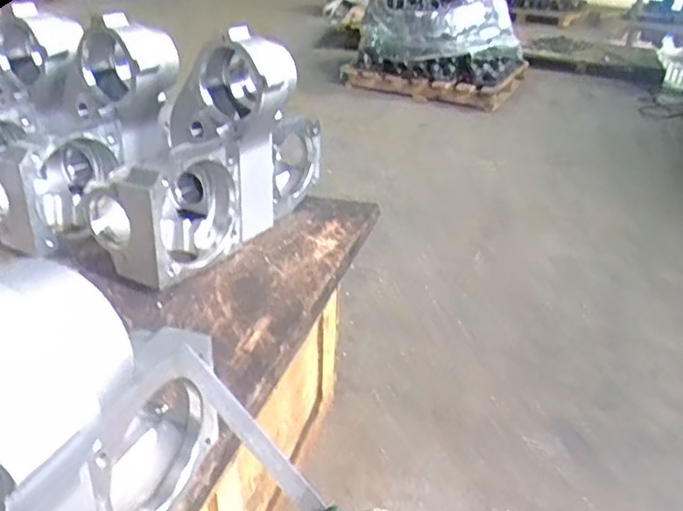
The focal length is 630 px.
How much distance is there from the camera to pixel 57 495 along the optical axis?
1.300 ft

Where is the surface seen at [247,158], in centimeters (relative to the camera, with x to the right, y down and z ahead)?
(-15.4, -15.8, 103.1)

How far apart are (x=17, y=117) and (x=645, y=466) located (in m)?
1.357

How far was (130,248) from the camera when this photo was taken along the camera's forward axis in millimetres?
892

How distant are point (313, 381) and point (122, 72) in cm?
68.3

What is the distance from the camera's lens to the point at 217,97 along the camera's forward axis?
996 mm

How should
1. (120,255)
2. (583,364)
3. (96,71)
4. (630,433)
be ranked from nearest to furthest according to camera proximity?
(120,255), (96,71), (630,433), (583,364)

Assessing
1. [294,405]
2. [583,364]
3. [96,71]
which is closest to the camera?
[96,71]

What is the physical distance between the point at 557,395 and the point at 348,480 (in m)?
0.551

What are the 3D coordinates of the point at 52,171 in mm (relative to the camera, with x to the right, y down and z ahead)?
(-490, -142, 1069)

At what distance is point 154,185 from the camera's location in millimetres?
819

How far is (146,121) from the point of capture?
3.484 ft

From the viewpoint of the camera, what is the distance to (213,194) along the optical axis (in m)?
0.996

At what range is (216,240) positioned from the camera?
1.003 metres

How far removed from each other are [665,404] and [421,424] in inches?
22.95

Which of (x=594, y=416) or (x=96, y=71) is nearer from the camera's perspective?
(x=96, y=71)

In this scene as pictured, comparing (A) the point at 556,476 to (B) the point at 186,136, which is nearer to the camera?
(B) the point at 186,136

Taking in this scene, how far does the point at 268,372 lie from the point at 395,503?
23.32 inches

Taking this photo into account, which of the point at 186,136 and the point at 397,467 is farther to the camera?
the point at 397,467

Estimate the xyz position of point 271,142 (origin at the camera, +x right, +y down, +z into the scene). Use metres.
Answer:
(-0.117, -0.188, 1.047)

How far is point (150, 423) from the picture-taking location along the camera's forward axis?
0.618 m

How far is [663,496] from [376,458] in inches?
21.89

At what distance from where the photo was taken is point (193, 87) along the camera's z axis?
37.48 inches
